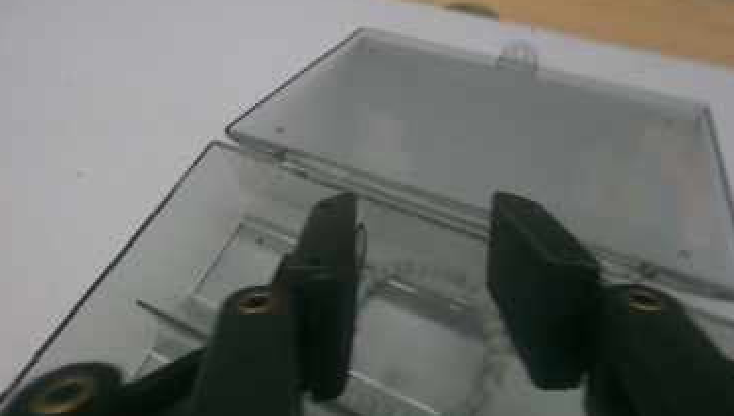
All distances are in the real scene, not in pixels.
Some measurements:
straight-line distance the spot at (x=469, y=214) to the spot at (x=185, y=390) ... 4.0 in
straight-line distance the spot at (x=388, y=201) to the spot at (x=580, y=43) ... 6.5 in
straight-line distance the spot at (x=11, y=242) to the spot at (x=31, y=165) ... 1.8 in
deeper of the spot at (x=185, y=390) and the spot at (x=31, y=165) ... the spot at (x=31, y=165)
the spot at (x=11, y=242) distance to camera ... 8.1 in
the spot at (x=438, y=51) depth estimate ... 9.5 in
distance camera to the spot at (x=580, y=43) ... 9.3 in
